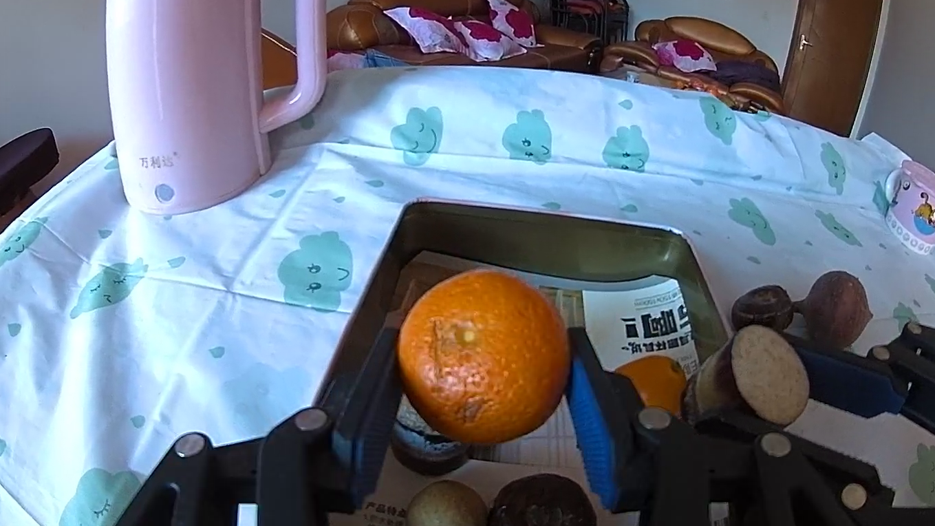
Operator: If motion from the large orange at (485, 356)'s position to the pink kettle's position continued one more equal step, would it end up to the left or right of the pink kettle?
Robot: left
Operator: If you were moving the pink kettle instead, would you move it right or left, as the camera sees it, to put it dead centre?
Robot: right
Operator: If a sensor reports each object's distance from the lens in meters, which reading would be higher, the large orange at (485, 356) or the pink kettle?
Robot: the pink kettle
